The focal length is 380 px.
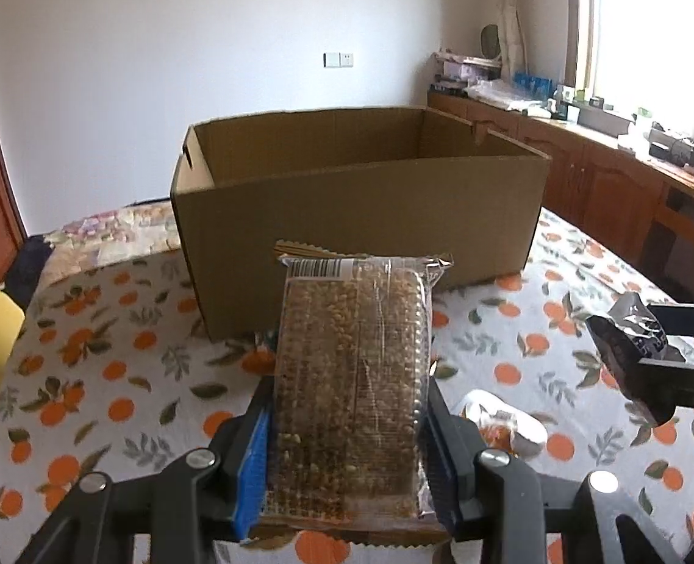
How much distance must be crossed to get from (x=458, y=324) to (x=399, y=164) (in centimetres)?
13.5

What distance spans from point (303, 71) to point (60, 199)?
1.487 m

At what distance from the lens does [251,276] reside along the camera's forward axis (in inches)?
9.69

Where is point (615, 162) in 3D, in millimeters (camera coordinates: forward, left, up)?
(1090, -1004, 455)

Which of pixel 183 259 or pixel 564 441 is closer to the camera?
pixel 564 441

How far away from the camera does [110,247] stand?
88.2 cm

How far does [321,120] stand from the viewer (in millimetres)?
419

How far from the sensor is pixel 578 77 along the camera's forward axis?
1.455m

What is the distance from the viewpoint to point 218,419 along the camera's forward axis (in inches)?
8.39

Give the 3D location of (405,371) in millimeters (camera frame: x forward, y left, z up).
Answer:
(99, -16, -24)

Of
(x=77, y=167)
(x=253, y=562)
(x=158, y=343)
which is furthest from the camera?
(x=77, y=167)

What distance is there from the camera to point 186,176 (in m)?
0.255

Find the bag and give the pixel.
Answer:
(626, 335)

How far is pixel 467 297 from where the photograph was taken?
1.040 feet

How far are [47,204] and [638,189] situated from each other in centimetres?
273.4

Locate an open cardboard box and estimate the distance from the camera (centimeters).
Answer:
(357, 210), 24.4 centimeters

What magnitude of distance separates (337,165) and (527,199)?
0.804ft

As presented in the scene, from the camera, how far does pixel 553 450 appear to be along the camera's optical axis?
0.622ft

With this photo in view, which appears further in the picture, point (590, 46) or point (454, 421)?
point (590, 46)
